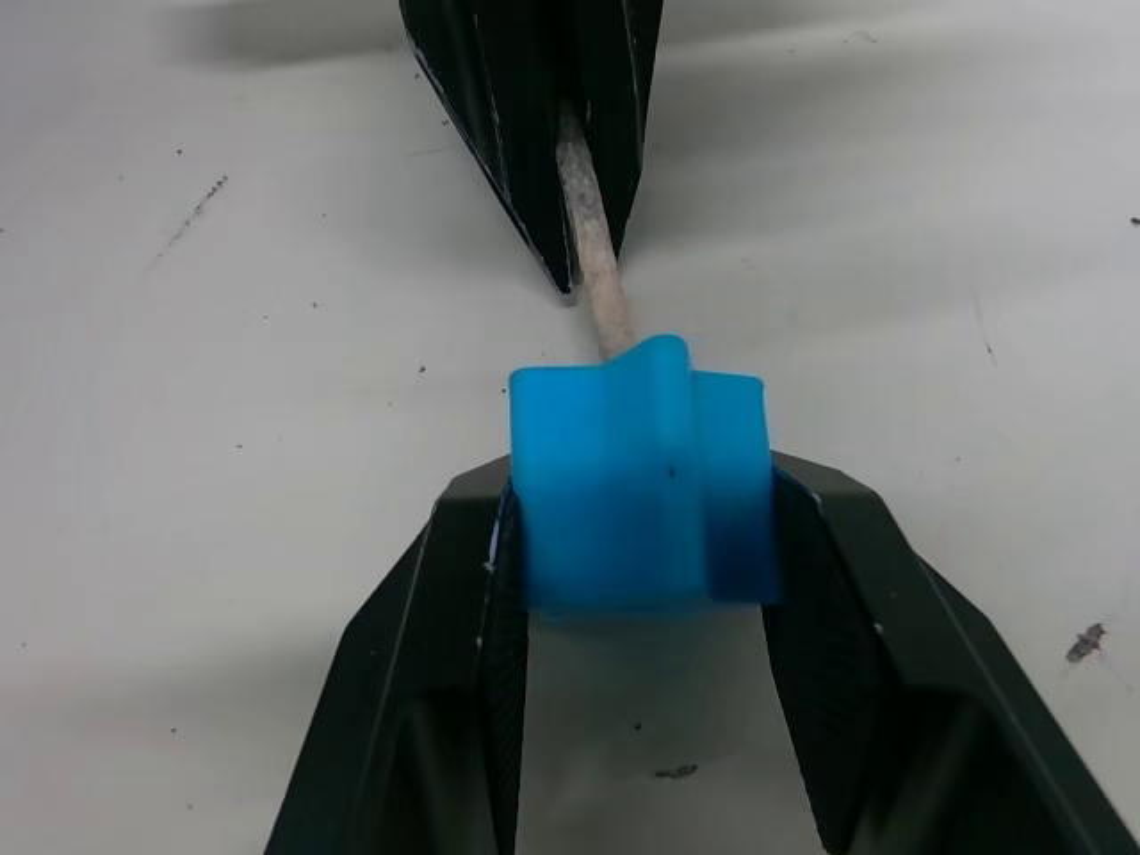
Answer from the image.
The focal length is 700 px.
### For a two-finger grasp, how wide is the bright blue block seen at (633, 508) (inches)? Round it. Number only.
1

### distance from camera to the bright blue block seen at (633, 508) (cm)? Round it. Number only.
7

